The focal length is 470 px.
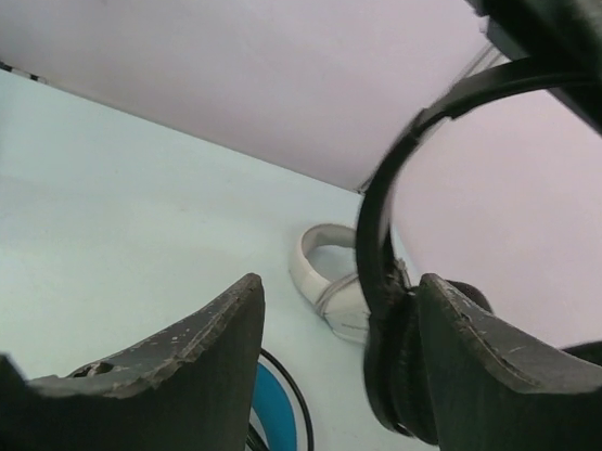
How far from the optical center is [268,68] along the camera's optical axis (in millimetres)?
781

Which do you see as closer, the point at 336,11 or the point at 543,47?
the point at 543,47

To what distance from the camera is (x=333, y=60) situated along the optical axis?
0.793 metres

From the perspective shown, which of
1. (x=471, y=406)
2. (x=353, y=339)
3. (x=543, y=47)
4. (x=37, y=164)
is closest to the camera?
(x=471, y=406)

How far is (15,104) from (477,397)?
65.0 cm

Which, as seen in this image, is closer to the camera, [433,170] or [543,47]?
[543,47]

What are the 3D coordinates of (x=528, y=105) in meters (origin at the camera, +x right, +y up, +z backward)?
(0.392, 0.206, -0.770)

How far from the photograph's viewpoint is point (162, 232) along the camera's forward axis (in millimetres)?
580

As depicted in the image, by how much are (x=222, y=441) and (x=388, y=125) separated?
0.887 metres

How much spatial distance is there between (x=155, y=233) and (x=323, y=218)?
0.321 metres

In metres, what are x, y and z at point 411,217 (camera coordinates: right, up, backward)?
(0.225, 0.016, -0.932)

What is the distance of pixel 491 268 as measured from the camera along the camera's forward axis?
29.91 inches

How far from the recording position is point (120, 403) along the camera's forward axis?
57 millimetres

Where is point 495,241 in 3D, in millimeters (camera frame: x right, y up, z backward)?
(330, -27, -766)

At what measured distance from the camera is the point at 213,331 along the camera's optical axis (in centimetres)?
9.8

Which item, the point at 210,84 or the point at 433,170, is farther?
the point at 433,170

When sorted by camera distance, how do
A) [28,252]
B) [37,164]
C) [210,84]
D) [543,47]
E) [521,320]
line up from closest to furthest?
[543,47] → [28,252] → [37,164] → [521,320] → [210,84]

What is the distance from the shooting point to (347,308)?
0.591 m

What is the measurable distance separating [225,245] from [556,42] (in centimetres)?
54.6

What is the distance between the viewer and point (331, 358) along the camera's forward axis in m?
0.601

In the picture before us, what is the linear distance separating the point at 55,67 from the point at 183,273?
15.30 inches

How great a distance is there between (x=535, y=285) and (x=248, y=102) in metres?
0.561

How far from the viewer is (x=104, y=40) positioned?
0.692 meters
